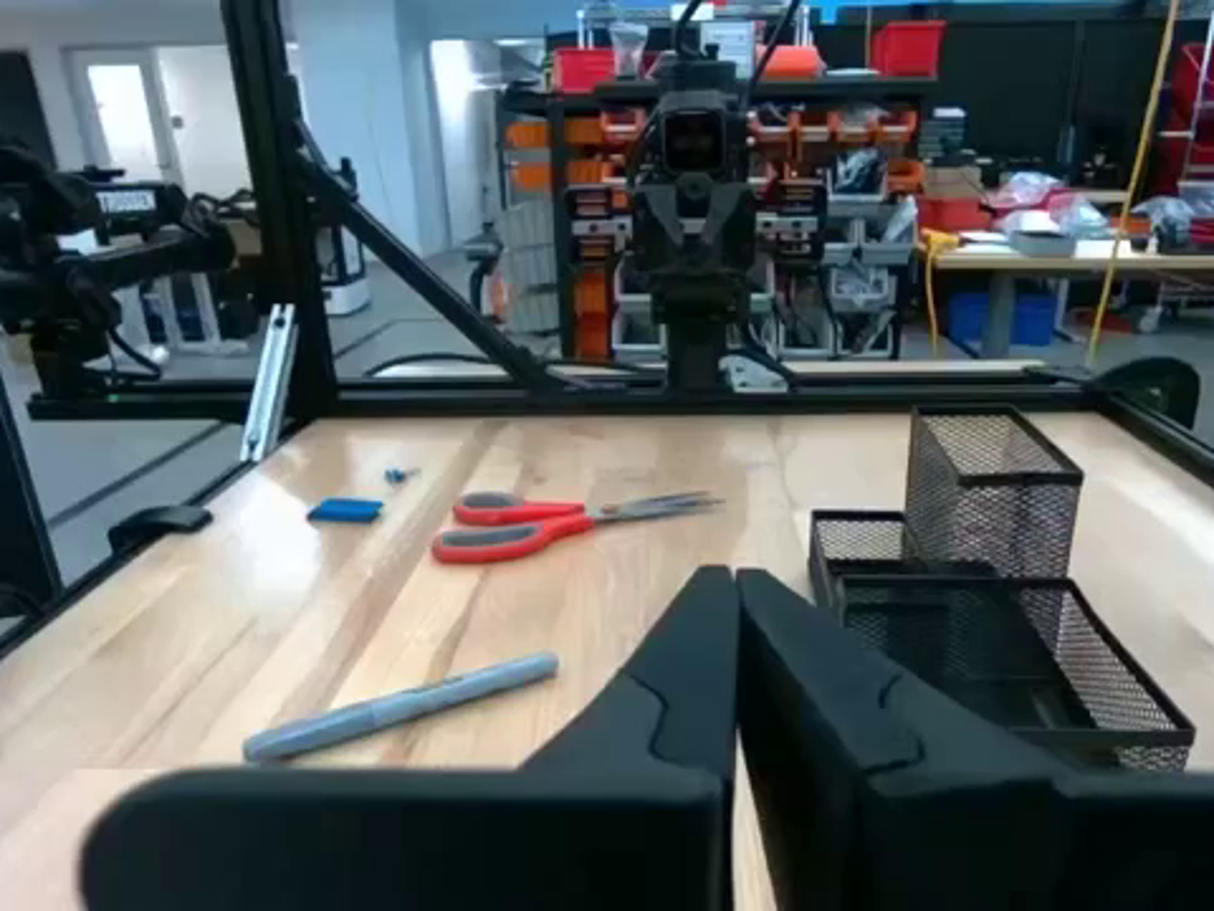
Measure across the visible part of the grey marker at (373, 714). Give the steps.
True size: about 13.6 cm
Edge pixels: (243, 754), (556, 660)
Size in the image = sqrt((556 - 243)^2 + (754 - 660)^2) = 327 px
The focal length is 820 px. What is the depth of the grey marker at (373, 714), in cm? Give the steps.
Distance from the camera = focal length * true size / size in the image = 820 * 13.6 / 327 = 34.1 cm
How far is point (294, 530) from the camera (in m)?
0.539
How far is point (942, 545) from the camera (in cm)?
39.4
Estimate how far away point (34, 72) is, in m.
4.527
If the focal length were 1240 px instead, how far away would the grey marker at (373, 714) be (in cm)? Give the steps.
Distance from the camera = focal length * true size / size in the image = 1240 * 13.6 / 327 = 51.6 cm
